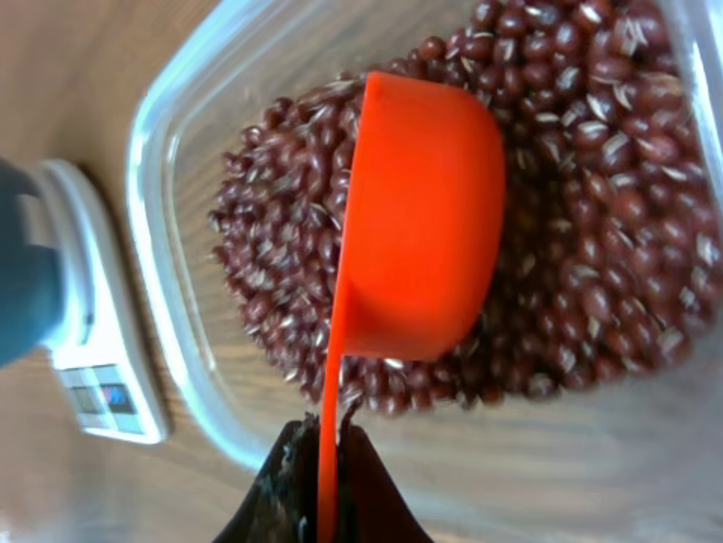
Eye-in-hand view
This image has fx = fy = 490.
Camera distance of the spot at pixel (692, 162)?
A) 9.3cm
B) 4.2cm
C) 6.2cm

A

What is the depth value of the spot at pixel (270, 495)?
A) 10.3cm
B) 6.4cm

B

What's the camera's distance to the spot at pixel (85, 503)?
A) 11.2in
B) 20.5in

B

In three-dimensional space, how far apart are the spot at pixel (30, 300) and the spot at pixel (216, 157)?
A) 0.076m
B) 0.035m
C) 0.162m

C

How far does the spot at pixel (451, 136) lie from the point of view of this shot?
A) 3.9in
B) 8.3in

A

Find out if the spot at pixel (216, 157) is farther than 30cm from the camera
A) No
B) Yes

A

